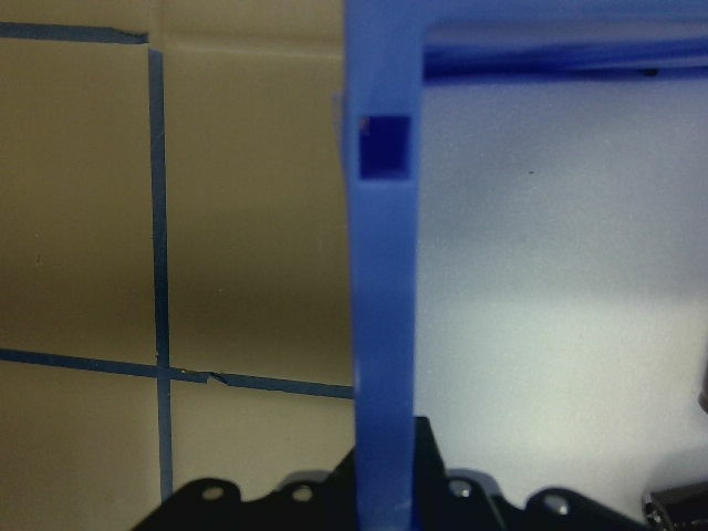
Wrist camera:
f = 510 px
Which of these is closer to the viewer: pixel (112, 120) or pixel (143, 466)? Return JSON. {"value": "pixel (112, 120)"}
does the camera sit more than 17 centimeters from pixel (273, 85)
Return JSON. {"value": true}
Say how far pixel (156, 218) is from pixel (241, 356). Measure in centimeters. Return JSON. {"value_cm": 11.8}
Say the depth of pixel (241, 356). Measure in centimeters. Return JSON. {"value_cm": 38.4}
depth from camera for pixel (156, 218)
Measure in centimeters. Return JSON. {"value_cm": 36.6}
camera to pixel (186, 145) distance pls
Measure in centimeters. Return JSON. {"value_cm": 35.2}
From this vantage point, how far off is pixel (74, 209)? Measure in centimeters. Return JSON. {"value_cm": 37.0}
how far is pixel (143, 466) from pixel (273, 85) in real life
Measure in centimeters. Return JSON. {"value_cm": 31.5}
